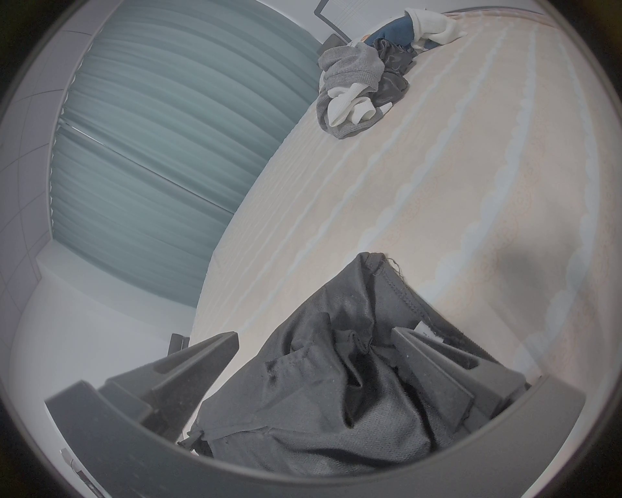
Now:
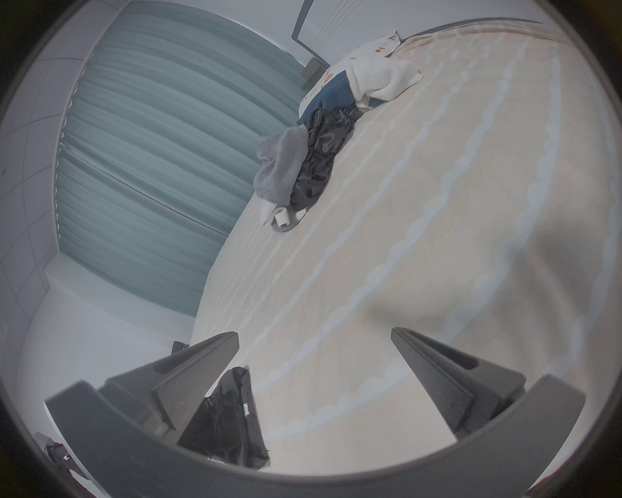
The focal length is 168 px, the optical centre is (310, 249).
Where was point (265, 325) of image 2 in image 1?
[376, 212]
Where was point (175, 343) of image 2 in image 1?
[173, 336]
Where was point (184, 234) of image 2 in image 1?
[187, 213]
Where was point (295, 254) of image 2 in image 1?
[399, 130]
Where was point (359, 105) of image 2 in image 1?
[414, 46]
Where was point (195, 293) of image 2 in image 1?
[197, 281]
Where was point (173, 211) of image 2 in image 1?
[176, 187]
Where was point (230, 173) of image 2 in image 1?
[240, 146]
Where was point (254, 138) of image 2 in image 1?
[269, 110]
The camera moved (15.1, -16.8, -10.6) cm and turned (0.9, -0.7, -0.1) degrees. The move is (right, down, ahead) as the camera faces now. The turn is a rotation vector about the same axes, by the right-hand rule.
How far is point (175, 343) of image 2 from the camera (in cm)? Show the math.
Same point in image 1: (173, 336)
Lens distortion: too large to triangulate
Depth ≈ 173.8 cm
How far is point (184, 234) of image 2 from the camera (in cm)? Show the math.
Same point in image 1: (187, 213)
Lens distortion: too large to triangulate
Depth ≈ 150.8 cm
